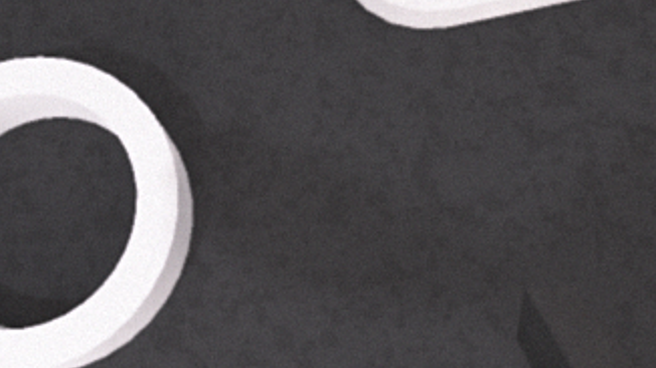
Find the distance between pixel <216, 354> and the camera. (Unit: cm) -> Approximately 23.7 cm.
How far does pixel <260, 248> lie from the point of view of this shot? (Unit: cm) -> It's about 24.5 cm away.
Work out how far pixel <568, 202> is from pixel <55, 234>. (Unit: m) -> About 0.171 m, straight-line.
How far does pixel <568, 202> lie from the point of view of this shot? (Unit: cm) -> Close to 24.8 cm.
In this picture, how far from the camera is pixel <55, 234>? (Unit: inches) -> Approximately 9.7 in.
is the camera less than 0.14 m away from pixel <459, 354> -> No.
